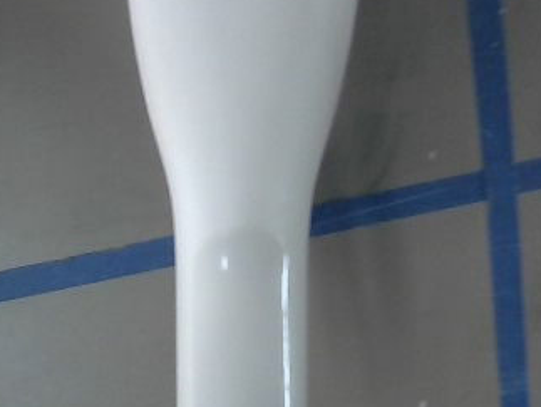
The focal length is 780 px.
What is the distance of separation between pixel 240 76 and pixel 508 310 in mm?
161

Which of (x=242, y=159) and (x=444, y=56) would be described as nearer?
(x=242, y=159)

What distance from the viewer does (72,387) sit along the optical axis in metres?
0.244

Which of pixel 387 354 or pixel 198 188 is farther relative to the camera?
pixel 387 354

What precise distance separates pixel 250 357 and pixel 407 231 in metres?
0.121

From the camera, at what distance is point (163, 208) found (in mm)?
231

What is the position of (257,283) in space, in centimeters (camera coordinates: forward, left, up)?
(13.7, 0.2, -1.4)

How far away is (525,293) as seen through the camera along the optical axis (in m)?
0.260

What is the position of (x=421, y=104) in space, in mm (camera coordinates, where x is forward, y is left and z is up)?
(235, -44, 29)

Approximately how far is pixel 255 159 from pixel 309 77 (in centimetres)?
1.8

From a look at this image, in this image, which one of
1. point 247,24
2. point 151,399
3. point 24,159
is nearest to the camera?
point 247,24

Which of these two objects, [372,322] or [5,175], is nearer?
[5,175]

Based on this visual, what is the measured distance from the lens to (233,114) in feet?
0.443

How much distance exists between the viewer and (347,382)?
260 mm

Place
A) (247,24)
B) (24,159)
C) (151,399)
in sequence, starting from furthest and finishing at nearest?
(151,399) → (24,159) → (247,24)

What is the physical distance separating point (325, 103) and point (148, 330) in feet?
0.403

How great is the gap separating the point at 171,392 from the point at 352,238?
0.077 meters

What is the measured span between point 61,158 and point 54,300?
0.149 ft

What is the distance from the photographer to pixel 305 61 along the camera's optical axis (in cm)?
13.9

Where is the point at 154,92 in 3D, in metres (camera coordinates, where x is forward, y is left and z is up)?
(0.141, 0.021, 0.020)

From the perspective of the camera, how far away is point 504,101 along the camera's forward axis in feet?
0.786

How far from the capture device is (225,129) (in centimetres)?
13.5

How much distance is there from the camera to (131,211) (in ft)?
0.755
